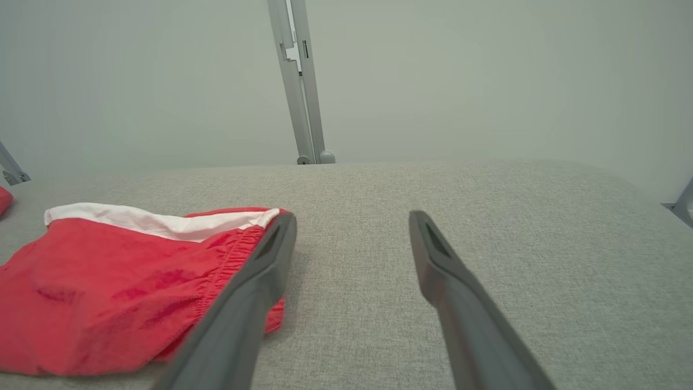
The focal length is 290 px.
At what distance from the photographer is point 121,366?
170mm

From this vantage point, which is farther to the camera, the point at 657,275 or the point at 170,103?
the point at 170,103

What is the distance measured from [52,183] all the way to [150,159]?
361 mm

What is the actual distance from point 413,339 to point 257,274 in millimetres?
155

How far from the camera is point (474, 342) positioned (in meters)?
0.063

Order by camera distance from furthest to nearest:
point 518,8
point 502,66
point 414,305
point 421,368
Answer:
point 502,66, point 518,8, point 414,305, point 421,368

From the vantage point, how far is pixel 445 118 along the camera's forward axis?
0.670 metres

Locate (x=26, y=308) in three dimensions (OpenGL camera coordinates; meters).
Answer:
(-0.248, -0.088, -0.203)

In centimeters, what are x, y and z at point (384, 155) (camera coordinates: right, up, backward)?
(9.9, 10.2, -73.9)

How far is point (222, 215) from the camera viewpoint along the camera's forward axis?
25.0 cm

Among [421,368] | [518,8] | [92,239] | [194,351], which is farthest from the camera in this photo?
[518,8]

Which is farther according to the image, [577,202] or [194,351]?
[577,202]

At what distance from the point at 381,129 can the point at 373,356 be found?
1.927 feet

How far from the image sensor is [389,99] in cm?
66.1

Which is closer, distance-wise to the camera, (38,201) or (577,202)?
(577,202)

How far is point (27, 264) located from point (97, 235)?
0.060 meters

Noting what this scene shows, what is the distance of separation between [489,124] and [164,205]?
0.668m

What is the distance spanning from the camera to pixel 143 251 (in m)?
0.240

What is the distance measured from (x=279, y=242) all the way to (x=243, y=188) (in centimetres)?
31.2

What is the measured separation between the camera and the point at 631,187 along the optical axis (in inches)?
13.55

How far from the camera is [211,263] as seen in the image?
19.8 centimetres

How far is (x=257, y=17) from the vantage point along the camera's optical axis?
583 mm

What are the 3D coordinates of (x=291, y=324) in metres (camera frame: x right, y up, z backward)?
(-0.040, -0.095, -0.207)
